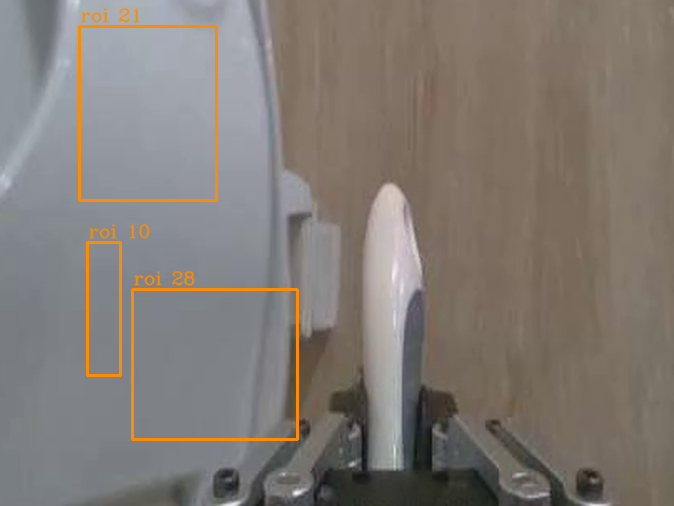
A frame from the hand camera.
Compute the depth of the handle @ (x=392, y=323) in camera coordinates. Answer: roughly 18.7 cm
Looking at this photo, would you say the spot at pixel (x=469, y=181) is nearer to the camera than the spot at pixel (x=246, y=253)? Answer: no
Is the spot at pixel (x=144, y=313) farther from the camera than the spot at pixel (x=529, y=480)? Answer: yes
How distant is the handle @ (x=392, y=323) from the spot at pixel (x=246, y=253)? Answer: roughly 6.3 cm
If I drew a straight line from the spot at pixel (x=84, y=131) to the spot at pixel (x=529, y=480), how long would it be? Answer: roughly 14.9 cm
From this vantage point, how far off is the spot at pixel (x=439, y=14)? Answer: roughly 53.2 cm
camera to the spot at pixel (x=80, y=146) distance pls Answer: roughly 17.1 cm
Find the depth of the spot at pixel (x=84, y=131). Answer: roughly 17.3 cm
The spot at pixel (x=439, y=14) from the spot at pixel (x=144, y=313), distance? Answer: roughly 43.2 cm
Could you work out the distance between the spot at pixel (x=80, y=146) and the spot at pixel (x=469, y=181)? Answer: roughly 37.9 cm
